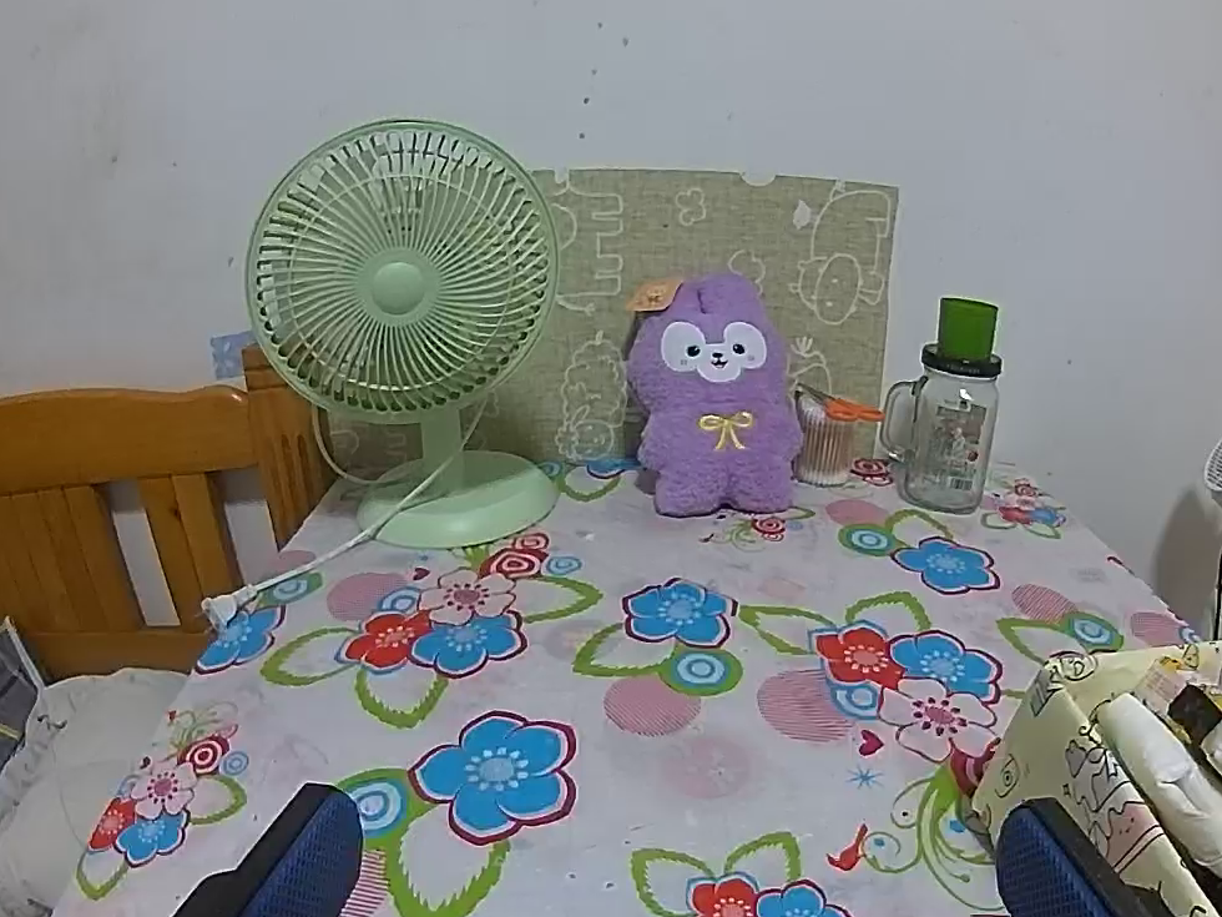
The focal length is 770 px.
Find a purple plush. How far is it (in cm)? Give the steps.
Position in the image: (703, 367)
Edges: (645, 407), (787, 387)
Size in pixels = √((787 - 645)² + (407 - 387)²) = 143 px
Physical size ≈ 12.4 cm
Depth = focal length × physical size / size in pixels = 770 × 12.4 / 143 = 66.8 cm
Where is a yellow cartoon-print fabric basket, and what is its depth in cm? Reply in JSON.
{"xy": [1050, 756], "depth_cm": 27.2}
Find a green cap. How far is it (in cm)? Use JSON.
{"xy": [967, 328], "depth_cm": 59.8}
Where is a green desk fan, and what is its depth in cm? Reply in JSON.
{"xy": [399, 272], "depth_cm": 44.2}
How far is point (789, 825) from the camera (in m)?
0.347
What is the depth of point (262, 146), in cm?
57.3
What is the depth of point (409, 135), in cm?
41.7
